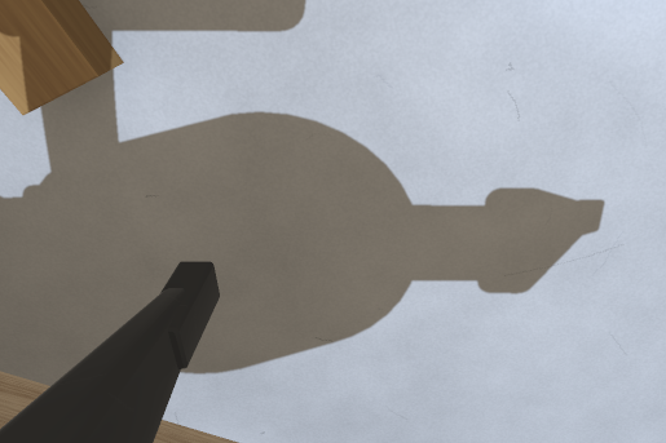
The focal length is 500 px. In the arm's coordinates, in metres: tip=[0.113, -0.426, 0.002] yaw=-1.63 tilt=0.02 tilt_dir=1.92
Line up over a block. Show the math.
Block: at (32, 17)
Where the gripper would land: (440, 200)
Offset right in the picture ≈ -0.081 m
Offset up in the picture ≈ 0.047 m
Picture right, in the arm's axes = (cos(yaw), sin(yaw)) = (cos(-1.63), sin(-1.63)) = (-0.059, -0.998)
Picture up, in the arm's axes = (-sin(yaw), cos(yaw)) = (0.998, -0.059)
Move = offset right * picture right + offset up * picture up = -0.081 * (-0.059, -0.998) + 0.047 * (0.998, -0.059) = (0.052, 0.078) m
New position = tip + move = (0.113, -0.426) + (0.052, 0.078) = (0.165, -0.348) m
Distance to move = sqrt(0.052^2 + 0.078^2) = 0.094 m
Lined up before moving (within 0.02 m)? 0.094 >= 0.02, so no
